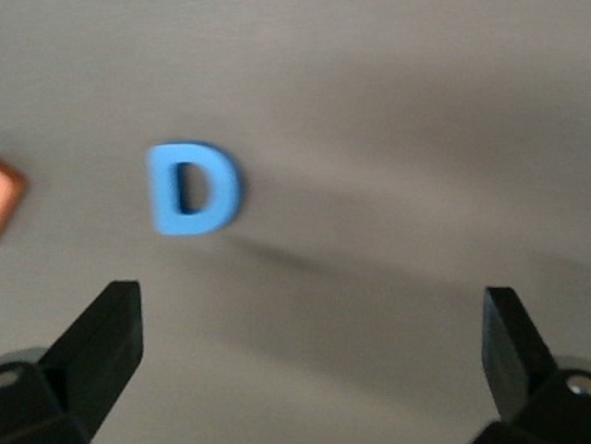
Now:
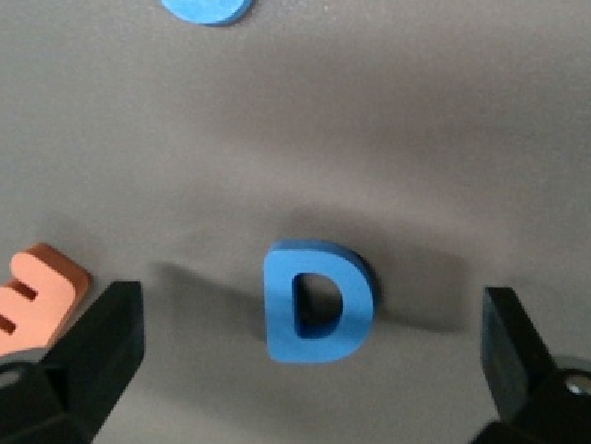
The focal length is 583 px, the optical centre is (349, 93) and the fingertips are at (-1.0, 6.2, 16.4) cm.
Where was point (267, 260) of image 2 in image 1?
[150, 151]
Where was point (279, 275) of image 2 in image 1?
[160, 163]
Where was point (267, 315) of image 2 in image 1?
[151, 194]
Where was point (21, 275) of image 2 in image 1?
out of view
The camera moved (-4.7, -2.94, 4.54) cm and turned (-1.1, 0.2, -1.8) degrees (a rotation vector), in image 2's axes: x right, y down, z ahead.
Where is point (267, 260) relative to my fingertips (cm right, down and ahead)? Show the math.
Same point in image 1: (150, 151)
Lens distortion: small
Without the rotation = (150, 151) rotated by (1.1, -0.2, 1.8) degrees = (147, 133)
Disparity in y = 133 − 260 = -127 px
Pixels from centre = 133 − 93 = 40 px
Depth = (focal length × move down − pixels from centre × move ahead) ÷ disparity = (583 × (-2.94) − 40 × 4.54) ÷ (-127) = (-1714.02 − 181.6) ÷ (-127) = -1895.62 ÷ (-127) = 14.9 cm
Right of the camera = (x − centre x) × depth ÷ focal length = (267 − 349) × 14.9 ÷ 583 = -2.1 cm
Down from the camera = (y − centre y) × depth ÷ focal length = (260 − 93) × 14.9 ÷ 583 = 4.3 cm
From the fingertips = (right, down, depth) − fingertips = (-2.1, 4.3, 14.9) − (-1.0, 6.2, 16.4) = (-1.1, -1.9, -1.5) cm
Between the fingers? no
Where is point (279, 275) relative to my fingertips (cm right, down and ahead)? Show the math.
Same point in image 1: (160, 163)
Lens distortion: small
Without the rotation = (160, 163) rotated by (1.1, -0.2, 1.8) degrees = (156, 146)
Disparity in y = 146 − 275 = -129 px
Pixels from centre = 146 − 93 = 53 px
Depth = (focal length × move down − pixels from centre × move ahead) ÷ disparity = (583 × (-2.94) − 53 × 4.54) ÷ (-129) = (-1714.02 − 240.62) ÷ (-129) = -1954.64 ÷ (-129) = 15.2 cm
Right of the camera = (x − centre x) × depth ÷ focal length = (279 − 349) × 15.2 ÷ 583 = -1.8 cm
Down from the camera = (y − centre y) × depth ÷ focal length = (275 − 93) × 15.2 ÷ 583 = 4.7 cm
From the fingertips = (right, down, depth) − fingertips = (-1.8, 4.7, 15.2) − (-1.0, 6.2, 16.4) = (-0.8, -1.5, -1.2) cm
Between the fingers? maybe
